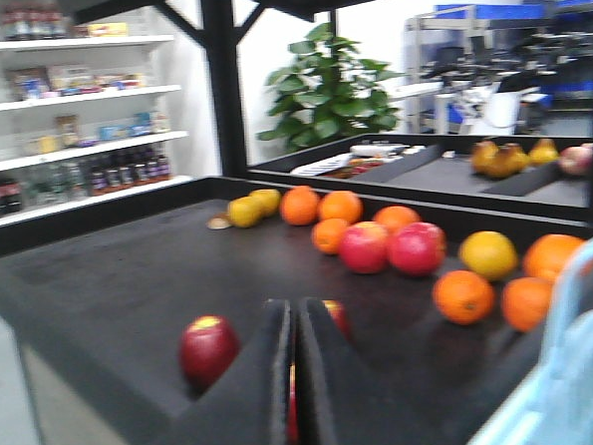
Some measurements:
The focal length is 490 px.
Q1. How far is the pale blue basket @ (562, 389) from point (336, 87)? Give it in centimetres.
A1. 280.3 cm

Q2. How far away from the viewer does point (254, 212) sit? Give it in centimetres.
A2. 121.6 cm

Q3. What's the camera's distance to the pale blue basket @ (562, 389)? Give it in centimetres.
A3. 33.0 cm

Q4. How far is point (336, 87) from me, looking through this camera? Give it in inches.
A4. 117.1 in

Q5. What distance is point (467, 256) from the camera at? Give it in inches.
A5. 31.0 in

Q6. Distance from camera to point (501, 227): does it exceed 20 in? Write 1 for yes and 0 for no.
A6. 1

